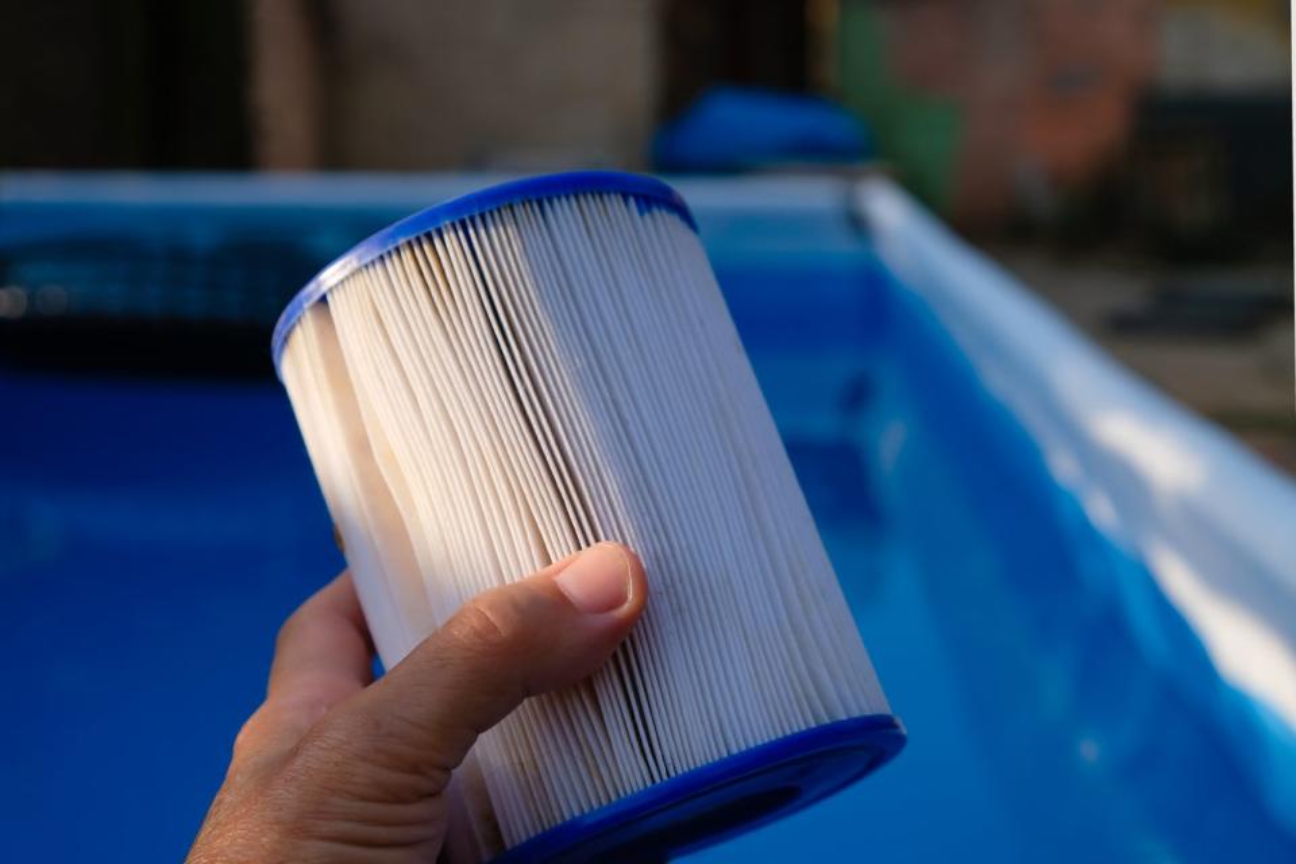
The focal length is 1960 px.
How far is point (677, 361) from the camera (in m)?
0.481
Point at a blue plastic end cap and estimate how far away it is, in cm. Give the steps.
Position in the image: (473, 208)
Endpoints: (274, 326), (659, 180)
Apparent size = √((659 − 274)² + (326 − 180)²) = 412 px
Actual size ≈ 10.0 cm
Distance from the camera = focal length × actual size ÷ apparent size = 1960 × 10.0 ÷ 412 = 47.6 cm
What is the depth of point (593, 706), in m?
0.473
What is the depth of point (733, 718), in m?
0.463
